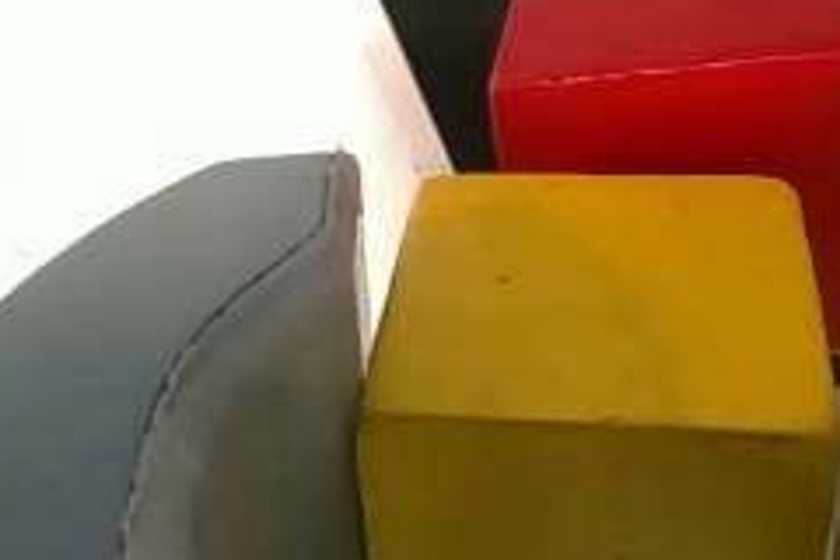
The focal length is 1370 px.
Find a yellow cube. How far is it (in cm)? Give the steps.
Pixel: (600, 400)
Opposite edges: (362, 441), (834, 441)
Apparent size = 834 - 362 = 472 px
Real size ~ 3.8 cm
Depth = focal length * real size / apparent size = 1370 * 3.8 / 472 = 11.0 cm
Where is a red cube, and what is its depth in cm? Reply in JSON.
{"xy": [708, 47], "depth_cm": 14.5}
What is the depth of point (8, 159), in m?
0.220
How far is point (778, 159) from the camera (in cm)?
14.4
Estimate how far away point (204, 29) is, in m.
0.198
